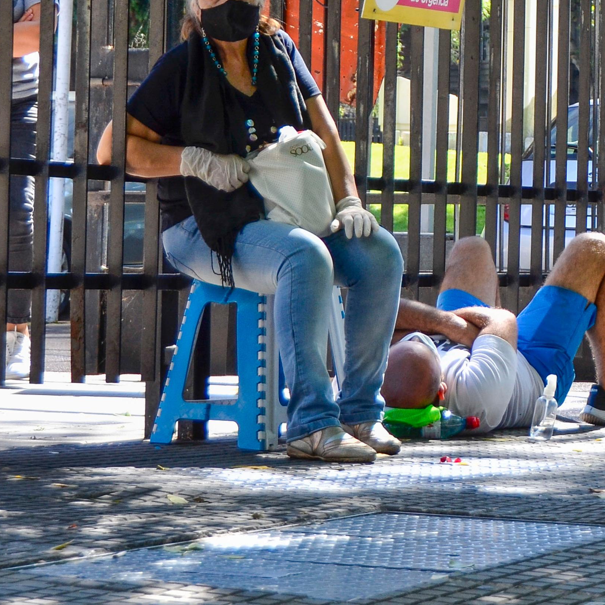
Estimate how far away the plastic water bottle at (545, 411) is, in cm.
1306.2
